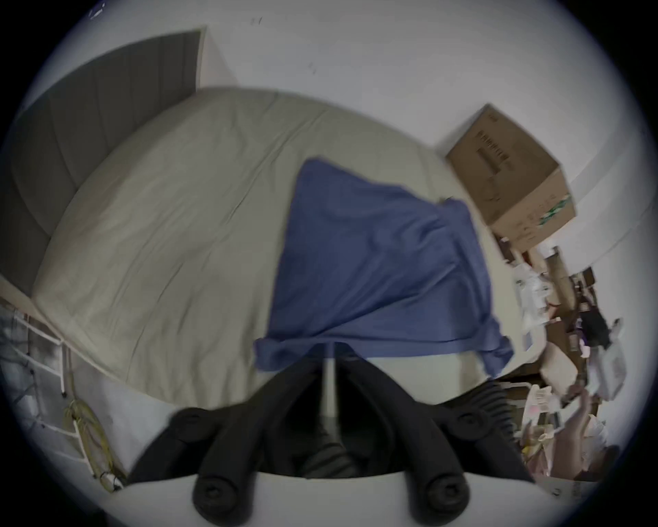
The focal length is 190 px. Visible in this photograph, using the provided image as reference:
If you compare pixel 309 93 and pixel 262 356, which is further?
pixel 309 93

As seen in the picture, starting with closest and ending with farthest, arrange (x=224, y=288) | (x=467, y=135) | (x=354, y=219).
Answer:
(x=224, y=288), (x=354, y=219), (x=467, y=135)

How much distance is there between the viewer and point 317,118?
1.559 feet

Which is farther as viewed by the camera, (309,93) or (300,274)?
(309,93)

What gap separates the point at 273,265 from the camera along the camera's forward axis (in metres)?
0.261

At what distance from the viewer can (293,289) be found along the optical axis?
255 mm

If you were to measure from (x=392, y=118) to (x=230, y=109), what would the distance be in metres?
0.726

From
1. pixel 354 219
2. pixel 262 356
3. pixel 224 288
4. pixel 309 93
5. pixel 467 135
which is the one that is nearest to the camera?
pixel 262 356

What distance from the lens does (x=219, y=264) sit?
236 millimetres

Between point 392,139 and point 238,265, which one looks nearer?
point 238,265

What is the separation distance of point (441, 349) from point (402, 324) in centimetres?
10.3

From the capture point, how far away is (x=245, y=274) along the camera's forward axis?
243mm

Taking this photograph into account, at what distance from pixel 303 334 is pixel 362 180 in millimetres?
326

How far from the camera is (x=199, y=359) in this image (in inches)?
7.15

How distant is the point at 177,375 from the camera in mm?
162

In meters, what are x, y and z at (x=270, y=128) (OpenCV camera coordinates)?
(-0.145, -0.334, 0.388)

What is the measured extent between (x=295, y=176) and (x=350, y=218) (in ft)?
0.440

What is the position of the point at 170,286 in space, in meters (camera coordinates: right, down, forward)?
(-0.209, 0.029, 0.199)

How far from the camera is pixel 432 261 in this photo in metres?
0.360

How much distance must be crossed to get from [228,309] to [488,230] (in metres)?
0.861

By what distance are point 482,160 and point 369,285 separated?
1.035 meters

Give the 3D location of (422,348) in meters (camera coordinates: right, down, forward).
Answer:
(0.151, 0.136, 0.277)

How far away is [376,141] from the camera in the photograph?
1.718 ft
